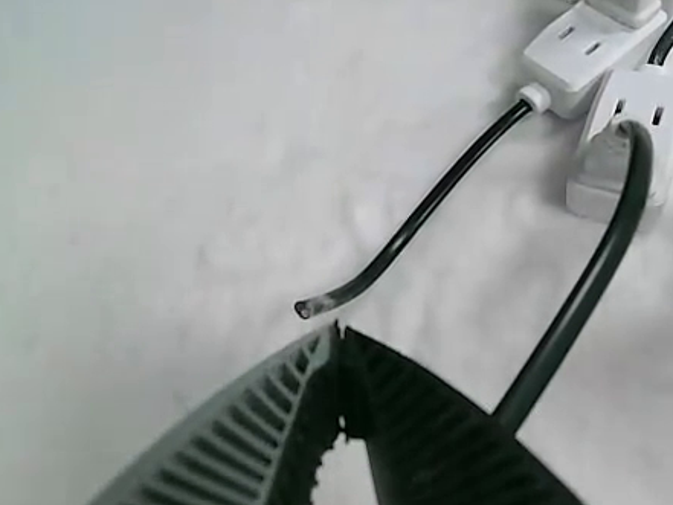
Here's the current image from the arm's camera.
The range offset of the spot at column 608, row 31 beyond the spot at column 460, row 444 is 116 mm.
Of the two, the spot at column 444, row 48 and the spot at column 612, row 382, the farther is the spot at column 444, row 48.
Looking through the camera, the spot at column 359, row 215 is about 221 mm away.
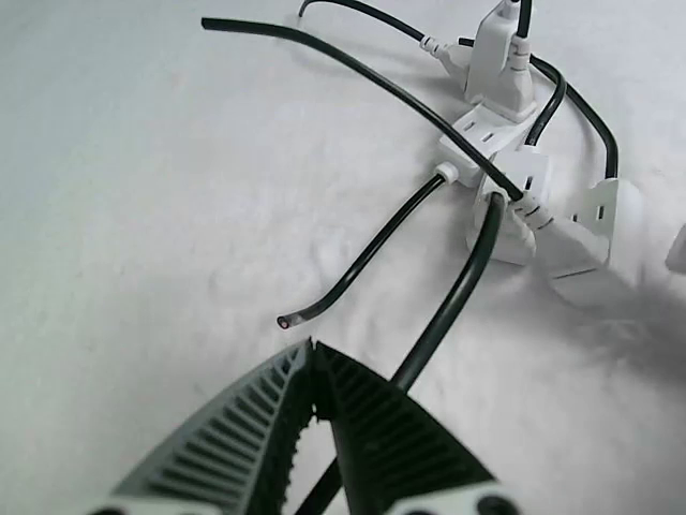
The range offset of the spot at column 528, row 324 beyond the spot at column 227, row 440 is 102 mm.
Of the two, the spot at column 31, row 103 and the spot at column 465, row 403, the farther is the spot at column 31, row 103.
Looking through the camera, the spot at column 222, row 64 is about 298 mm away.
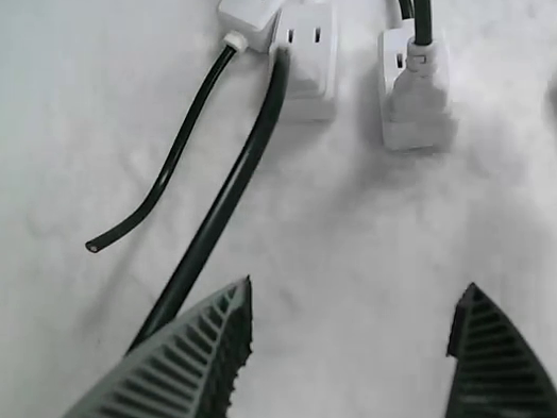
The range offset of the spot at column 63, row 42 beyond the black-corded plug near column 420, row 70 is 80 mm.
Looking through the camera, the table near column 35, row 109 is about 225 mm away.
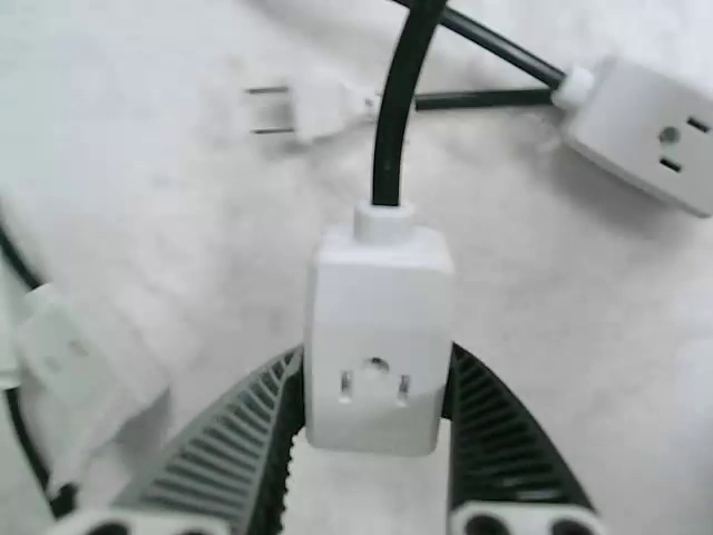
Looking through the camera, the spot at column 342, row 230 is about 113 mm away.
